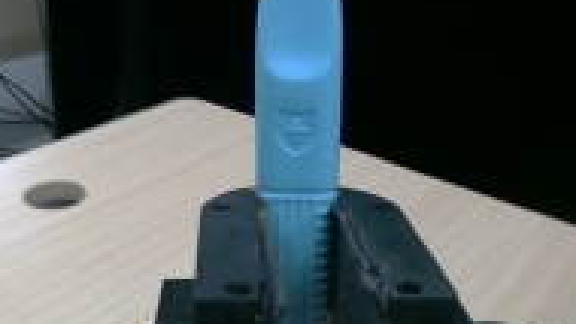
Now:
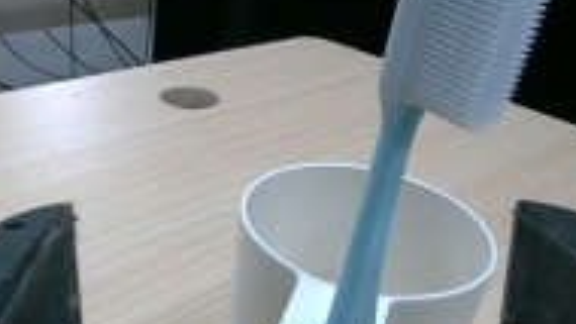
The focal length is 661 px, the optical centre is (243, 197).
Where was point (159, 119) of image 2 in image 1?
[25, 226]
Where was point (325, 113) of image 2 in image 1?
[194, 196]
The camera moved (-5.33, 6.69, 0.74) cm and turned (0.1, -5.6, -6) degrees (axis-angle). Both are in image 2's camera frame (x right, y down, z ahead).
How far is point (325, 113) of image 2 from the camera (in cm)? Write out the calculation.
Match in image 1: (194, 196)
Lens distortion: small
With the camera's turn undone = (194, 196) rotated by (-0.1, 5.6, 6) degrees = (259, 195)
Disparity in y = 195 - 113 = 82 px
Pixels from centre = 195 - 197 = -2 px
Depth = (focal length · move down - pixels from centre · move ahead) / disparity = (661 · 6.69 - (-2) · 0.74) / 82 = (4422.09 - (-1.48)) / 82 = 4423.57 / 82 = 53.9 cm
